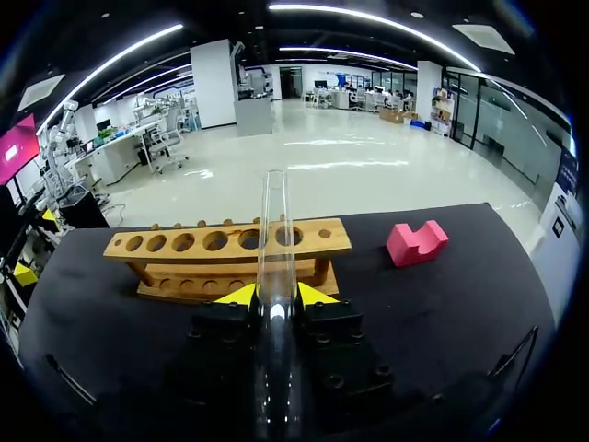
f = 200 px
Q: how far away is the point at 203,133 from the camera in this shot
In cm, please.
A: 407.2 cm.
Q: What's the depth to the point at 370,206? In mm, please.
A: 1693 mm.
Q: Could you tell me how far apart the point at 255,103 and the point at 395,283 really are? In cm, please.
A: 371.3 cm.
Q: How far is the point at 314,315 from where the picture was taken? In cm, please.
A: 6.9 cm.
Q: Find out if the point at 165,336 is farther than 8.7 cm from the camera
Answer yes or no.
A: Yes.
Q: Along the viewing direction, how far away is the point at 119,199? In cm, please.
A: 203.9 cm.
